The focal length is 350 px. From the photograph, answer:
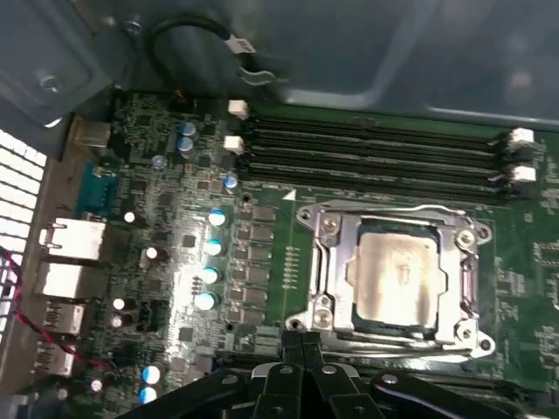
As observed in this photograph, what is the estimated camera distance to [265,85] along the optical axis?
0.185 m

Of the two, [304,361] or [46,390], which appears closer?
[304,361]

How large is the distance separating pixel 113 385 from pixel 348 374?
0.388ft

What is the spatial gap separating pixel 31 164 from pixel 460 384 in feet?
0.708

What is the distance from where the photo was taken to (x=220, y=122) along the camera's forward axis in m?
0.194

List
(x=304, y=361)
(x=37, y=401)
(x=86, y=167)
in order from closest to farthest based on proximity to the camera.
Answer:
(x=304, y=361), (x=37, y=401), (x=86, y=167)

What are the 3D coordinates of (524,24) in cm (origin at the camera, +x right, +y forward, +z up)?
(9.2, 12.8, 7.0)

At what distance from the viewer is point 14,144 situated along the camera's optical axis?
13.2 cm

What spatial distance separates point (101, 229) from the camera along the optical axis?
152mm

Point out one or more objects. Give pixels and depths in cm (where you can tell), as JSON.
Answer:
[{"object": "cpu cover", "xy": [337, 253], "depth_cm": 17.3}, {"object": "silvery wire lever", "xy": [392, 346]}, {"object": "motherboard", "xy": [201, 263], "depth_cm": 17.7}]

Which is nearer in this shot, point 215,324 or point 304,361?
point 304,361

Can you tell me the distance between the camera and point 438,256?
0.173m

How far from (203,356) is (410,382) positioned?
92mm

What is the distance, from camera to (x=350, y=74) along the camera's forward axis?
0.563 ft

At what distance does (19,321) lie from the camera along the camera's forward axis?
0.460ft

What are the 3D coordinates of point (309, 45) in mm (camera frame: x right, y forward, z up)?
(14, 155, 75)

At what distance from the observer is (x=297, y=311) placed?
0.173m

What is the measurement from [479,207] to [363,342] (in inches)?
3.76
